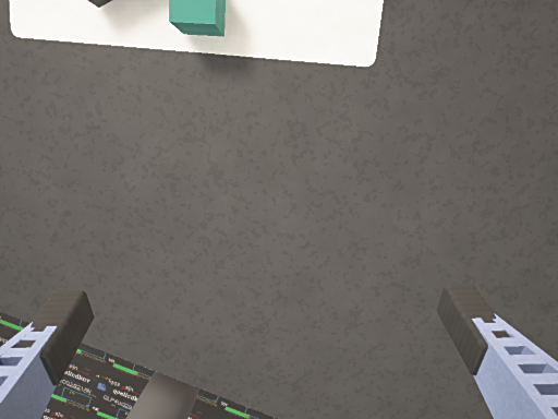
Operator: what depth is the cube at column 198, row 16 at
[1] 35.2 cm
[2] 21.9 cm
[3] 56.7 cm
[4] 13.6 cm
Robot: [1]
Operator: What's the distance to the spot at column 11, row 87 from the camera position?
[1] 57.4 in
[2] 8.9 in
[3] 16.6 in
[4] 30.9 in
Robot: [3]
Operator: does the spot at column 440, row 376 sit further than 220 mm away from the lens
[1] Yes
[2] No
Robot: [1]
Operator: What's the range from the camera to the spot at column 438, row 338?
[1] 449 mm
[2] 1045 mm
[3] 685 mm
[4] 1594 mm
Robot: [1]
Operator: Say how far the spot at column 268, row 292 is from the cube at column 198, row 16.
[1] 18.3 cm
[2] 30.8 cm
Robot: [2]
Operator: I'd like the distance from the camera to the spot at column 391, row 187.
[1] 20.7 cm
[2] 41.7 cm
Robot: [2]
